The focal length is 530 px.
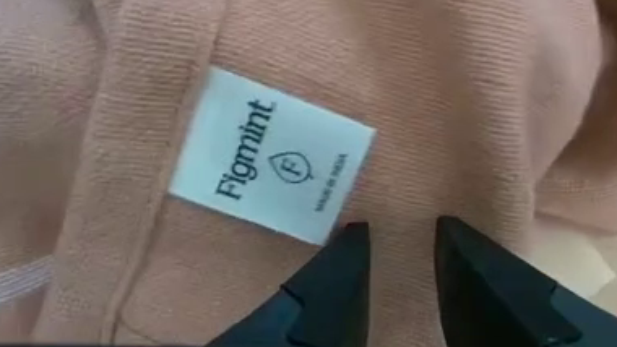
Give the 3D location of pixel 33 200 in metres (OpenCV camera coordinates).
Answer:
(-0.062, 0.006, 0.125)

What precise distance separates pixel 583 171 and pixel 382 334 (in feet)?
0.214

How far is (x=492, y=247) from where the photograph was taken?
8.9 centimetres

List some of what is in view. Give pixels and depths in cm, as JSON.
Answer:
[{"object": "white sewn-in label", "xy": [270, 156], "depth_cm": 10.5}]

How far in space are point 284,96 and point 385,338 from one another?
56 mm

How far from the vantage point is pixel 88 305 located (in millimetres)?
120

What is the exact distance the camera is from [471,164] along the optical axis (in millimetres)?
103

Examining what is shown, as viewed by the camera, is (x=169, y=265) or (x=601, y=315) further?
(x=169, y=265)

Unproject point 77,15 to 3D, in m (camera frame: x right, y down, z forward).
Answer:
(-0.049, -0.034, 0.115)

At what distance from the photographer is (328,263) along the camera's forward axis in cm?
8.3

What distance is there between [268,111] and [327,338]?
53 mm

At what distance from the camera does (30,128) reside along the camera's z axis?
116mm

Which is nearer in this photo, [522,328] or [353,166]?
[522,328]

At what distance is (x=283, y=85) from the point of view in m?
0.101

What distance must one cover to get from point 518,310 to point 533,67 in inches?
2.10

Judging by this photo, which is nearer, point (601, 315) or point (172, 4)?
point (601, 315)

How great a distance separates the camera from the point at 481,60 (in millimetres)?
96

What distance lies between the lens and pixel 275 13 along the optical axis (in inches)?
3.98
